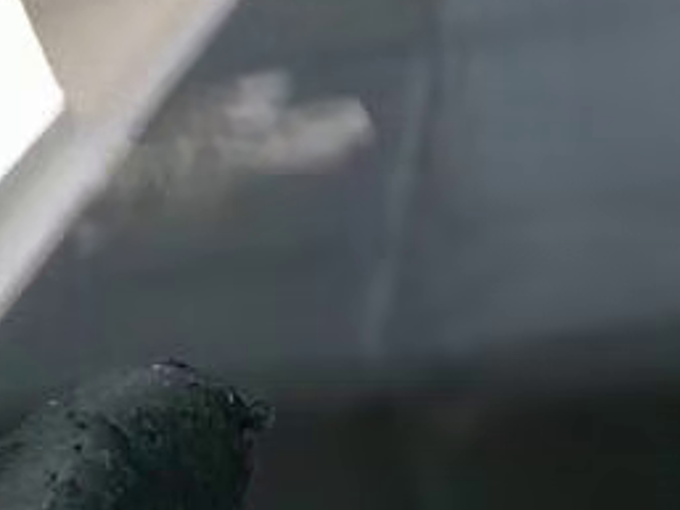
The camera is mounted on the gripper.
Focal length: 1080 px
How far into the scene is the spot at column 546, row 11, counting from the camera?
48.1 cm
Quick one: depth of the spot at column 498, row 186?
35.4 cm
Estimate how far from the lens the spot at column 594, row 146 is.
36.1 cm
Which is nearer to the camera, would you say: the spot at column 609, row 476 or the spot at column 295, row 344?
The spot at column 609, row 476
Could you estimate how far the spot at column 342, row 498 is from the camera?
25.5 cm
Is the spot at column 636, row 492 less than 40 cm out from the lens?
Yes
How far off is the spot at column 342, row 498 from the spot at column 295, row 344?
6.1 cm
